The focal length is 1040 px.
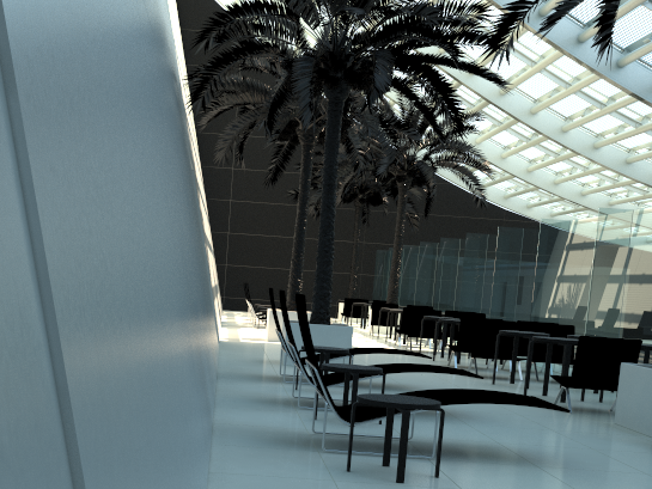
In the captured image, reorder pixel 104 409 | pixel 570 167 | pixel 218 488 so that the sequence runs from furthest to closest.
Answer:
pixel 570 167 > pixel 218 488 > pixel 104 409

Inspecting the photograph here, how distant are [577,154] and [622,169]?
1.71 m

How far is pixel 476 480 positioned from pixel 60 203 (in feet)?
18.0

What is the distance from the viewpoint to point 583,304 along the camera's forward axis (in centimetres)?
1773

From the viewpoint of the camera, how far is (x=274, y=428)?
28.5 ft

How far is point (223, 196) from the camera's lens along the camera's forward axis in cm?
4070

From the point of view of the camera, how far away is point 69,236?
204 cm

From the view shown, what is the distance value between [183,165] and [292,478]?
669 centimetres

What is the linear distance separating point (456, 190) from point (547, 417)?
3071cm

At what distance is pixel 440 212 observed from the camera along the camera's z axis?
136 ft

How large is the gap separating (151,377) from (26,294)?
5.96 feet

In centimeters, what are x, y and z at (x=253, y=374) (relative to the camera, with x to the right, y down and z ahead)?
(-95, 170, 1360)

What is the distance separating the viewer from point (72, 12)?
2787 millimetres

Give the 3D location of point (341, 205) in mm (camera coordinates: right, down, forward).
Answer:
(565, -1466, 41126)

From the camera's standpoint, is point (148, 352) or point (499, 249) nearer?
point (148, 352)

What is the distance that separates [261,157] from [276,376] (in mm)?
27718

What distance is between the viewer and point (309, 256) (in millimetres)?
40930

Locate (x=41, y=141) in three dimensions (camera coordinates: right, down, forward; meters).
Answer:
(-0.51, -0.18, 1.89)

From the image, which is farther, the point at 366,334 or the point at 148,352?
the point at 366,334

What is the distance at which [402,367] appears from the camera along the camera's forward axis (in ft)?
35.3

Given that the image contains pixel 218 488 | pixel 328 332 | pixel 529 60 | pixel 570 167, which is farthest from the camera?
pixel 570 167

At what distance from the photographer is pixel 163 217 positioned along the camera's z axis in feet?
19.1

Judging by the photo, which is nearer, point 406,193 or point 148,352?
point 148,352
